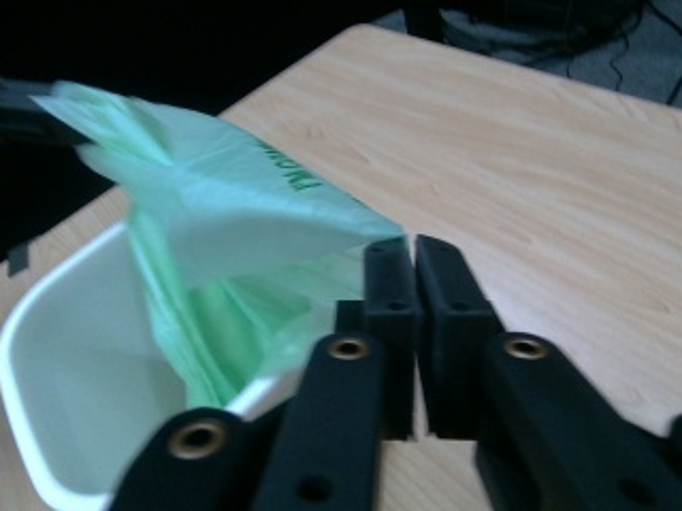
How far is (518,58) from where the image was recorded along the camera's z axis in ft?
4.894

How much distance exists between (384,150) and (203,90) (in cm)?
109.3

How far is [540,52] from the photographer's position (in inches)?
58.30

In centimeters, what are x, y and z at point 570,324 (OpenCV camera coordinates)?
(14.8, 4.5, 29.1)

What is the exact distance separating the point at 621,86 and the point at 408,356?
1.571m

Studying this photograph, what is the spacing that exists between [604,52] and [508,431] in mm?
1736

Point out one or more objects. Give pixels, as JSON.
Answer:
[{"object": "film", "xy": [231, 201]}]

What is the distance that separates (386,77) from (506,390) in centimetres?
52.3

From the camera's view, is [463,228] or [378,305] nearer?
[378,305]

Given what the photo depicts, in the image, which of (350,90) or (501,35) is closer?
(350,90)

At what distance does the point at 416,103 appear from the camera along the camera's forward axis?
1.596 ft

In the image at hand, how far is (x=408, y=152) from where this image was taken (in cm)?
44.1

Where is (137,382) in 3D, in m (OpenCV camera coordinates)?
(-0.104, 0.065, 0.241)

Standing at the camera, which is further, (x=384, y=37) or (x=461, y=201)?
(x=384, y=37)

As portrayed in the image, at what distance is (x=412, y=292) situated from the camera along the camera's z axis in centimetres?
8.5

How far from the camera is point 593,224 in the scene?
0.332 meters

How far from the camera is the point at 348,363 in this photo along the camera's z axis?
0.221 ft

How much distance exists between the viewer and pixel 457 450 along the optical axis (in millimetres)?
265
